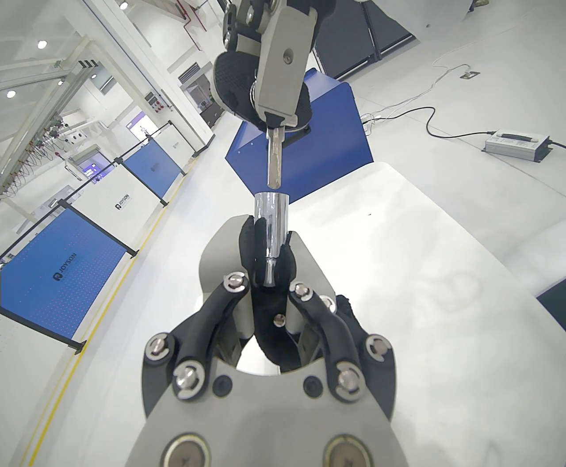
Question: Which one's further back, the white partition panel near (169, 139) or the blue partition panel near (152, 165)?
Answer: The white partition panel

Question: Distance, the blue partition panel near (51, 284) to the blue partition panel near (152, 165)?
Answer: Approximately 121.5 in

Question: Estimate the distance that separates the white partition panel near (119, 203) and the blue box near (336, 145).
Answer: Approximately 154.7 in

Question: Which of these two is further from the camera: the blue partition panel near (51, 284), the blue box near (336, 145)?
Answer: The blue partition panel

